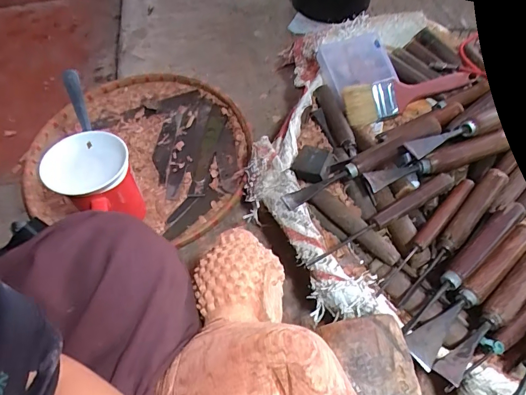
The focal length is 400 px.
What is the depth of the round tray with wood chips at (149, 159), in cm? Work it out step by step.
Edges: (24, 157), (251, 157)
Actual size parallel to the image plane ≈ 32.2 cm
Size in pixels = 251 − 24 = 227 px
Depth = focal length × actual size / size in pixels = 400 × 32.2 / 227 = 56.7 cm
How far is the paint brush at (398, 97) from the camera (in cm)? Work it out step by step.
Edges: (344, 109), (469, 77)
Actual size parallel to the image plane ≈ 16.2 cm
Size in pixels = √((469 − 344)² + (109 − 77)²) = 129 px
Depth = focal length × actual size / size in pixels = 400 × 16.2 / 129 = 50.2 cm
